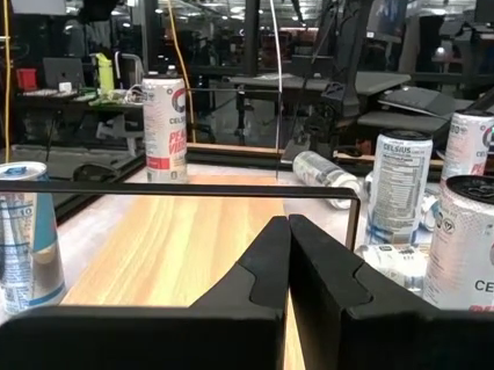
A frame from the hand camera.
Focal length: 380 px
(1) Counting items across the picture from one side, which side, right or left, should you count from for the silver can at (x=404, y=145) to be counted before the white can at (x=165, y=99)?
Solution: Right.
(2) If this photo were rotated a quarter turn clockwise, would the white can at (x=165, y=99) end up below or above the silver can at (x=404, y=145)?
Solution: Above.
